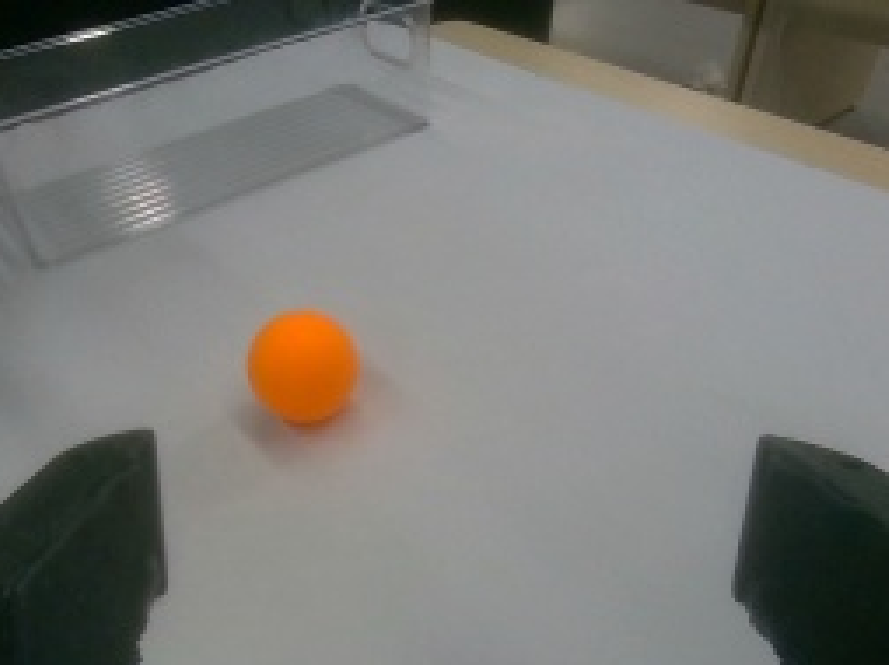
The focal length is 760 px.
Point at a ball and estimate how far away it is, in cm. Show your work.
Pixel: (306, 369)
Opposite edges: (302, 309), (302, 428)
Span in the image = 428 − 309 = 119 px
Physical span ≈ 4.2 cm
Distance from the camera = focal length × physical span / span in the image = 760 × 4.2 / 119 = 26.8 cm
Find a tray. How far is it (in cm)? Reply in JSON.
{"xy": [183, 134], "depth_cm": 38.6}
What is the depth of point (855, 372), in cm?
29.2
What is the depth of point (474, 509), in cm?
25.5
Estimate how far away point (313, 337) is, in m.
0.27
